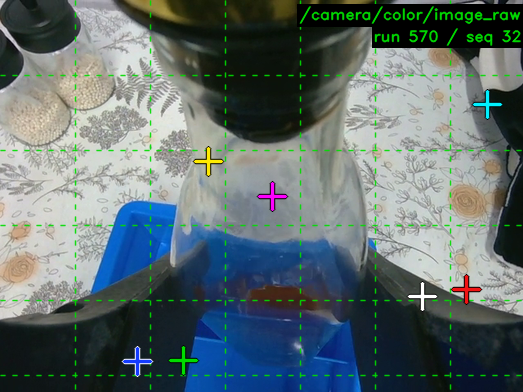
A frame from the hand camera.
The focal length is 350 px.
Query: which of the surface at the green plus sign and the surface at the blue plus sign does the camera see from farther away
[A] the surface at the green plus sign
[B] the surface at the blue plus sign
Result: A
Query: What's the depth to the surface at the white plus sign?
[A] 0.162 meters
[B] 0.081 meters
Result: B
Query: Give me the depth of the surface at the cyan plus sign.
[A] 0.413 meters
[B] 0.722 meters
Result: A
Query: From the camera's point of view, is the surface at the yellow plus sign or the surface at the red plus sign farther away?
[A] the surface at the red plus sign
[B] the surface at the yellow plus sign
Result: A
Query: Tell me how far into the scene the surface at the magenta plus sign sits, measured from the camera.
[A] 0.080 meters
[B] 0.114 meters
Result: A
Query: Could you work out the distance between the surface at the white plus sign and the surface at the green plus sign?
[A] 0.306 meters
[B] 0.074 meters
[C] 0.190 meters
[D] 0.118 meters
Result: B
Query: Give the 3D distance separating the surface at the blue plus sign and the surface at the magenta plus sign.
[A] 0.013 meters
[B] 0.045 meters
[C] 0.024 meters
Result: B
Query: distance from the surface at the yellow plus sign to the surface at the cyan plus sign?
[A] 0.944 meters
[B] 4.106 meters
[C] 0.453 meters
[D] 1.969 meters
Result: C
